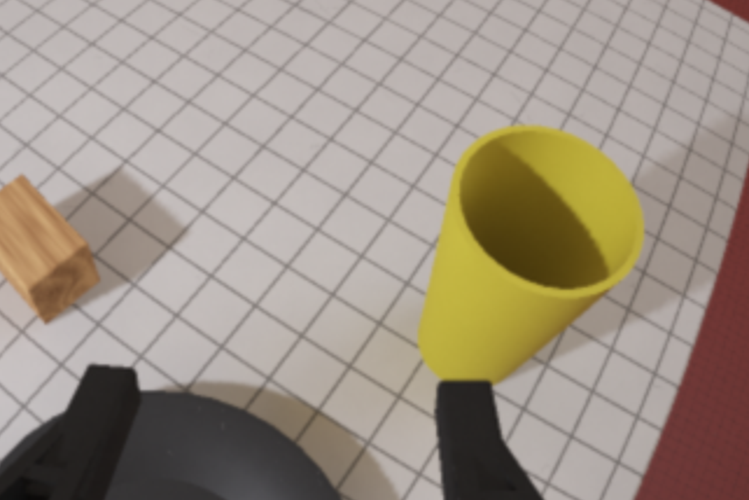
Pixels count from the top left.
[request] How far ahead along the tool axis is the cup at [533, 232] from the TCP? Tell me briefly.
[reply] Approx. 19 cm.
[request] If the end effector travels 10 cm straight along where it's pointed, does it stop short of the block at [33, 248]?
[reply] yep
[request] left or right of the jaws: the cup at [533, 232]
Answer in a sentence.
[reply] It's right for the cup at [533, 232].
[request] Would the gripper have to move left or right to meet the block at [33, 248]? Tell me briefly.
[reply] From what I can see, left.
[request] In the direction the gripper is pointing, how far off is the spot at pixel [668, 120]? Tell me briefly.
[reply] The spot at pixel [668, 120]: 34 cm.
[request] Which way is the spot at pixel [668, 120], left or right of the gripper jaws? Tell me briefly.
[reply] Right, that's it.
